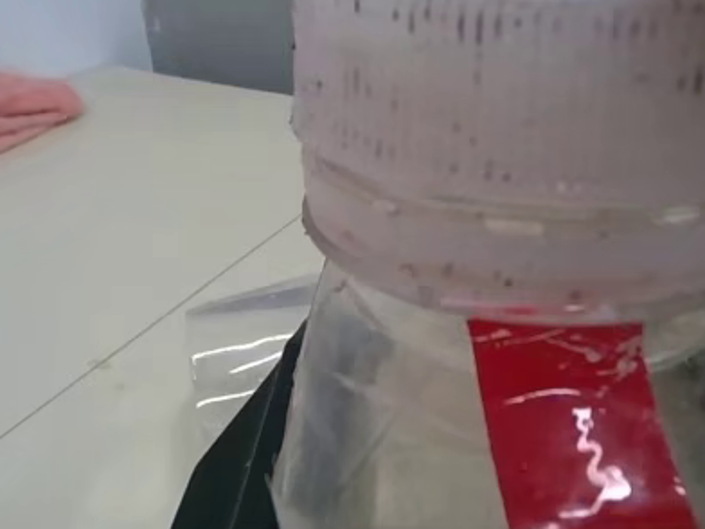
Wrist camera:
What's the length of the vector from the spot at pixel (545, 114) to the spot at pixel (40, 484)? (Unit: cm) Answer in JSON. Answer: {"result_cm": 28.8}
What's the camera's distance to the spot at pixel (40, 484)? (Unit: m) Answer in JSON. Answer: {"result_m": 0.292}
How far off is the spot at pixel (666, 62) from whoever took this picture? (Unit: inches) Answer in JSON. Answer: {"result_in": 2.3}
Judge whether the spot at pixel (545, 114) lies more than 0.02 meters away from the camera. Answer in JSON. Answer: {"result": true}
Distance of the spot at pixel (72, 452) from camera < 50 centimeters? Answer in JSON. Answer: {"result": true}
